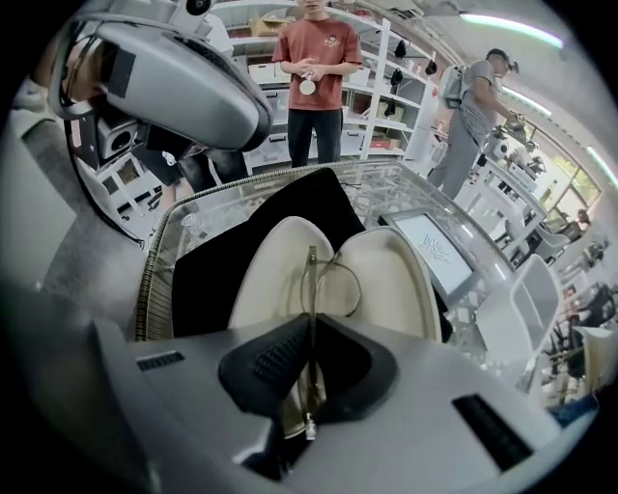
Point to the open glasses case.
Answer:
(386,280)

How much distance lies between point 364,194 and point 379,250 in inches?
7.43

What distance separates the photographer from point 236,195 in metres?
0.262

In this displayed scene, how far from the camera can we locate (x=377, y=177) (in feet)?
1.085

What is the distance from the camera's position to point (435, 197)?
0.941 feet

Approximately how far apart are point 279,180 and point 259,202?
6.9 cm

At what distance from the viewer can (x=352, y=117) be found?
1472 millimetres

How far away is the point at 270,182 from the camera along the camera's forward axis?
282 millimetres

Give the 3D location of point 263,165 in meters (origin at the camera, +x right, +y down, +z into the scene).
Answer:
(-0.573, -0.871, 1.468)

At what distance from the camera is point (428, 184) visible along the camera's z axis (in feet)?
1.025

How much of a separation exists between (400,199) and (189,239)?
16.24 inches

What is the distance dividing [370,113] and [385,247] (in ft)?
7.005

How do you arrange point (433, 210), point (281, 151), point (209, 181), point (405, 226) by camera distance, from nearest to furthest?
point (405, 226), point (433, 210), point (209, 181), point (281, 151)

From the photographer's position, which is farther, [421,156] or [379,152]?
[421,156]

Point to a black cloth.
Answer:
(222, 260)

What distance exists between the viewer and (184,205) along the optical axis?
23.4 centimetres

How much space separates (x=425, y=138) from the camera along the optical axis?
1.951m

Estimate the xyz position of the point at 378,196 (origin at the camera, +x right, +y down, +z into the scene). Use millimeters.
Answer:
(134, -97, 280)

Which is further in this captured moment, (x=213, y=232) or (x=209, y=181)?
(x=209, y=181)
